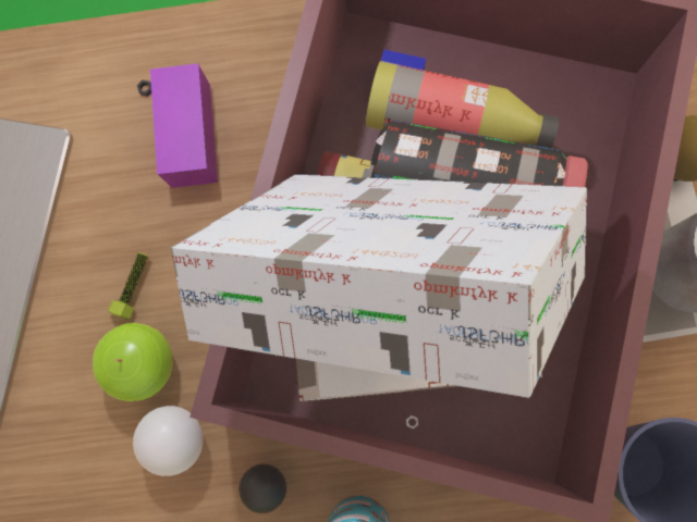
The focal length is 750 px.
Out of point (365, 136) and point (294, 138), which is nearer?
point (294, 138)

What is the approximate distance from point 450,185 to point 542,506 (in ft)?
0.755

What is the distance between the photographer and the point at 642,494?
62.2 cm

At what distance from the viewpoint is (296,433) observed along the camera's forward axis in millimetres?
530

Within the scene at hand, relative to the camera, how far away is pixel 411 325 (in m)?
0.397

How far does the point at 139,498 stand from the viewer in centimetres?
64.4

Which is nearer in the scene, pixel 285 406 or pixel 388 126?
pixel 388 126

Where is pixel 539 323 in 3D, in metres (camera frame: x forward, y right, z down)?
(0.386, 0.099, 0.032)

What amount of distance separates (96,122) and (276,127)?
0.229m

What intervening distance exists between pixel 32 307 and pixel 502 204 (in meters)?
0.443

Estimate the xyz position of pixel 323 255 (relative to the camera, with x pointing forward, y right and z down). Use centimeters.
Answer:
(41.8, -1.4, -0.3)

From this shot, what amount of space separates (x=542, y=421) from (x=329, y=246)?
1.012 feet

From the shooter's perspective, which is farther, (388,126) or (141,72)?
(141,72)

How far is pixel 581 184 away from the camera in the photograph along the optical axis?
1.727 ft

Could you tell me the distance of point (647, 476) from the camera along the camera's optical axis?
0.624 meters

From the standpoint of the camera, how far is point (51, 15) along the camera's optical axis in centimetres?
161.3

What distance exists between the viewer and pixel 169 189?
0.690 metres
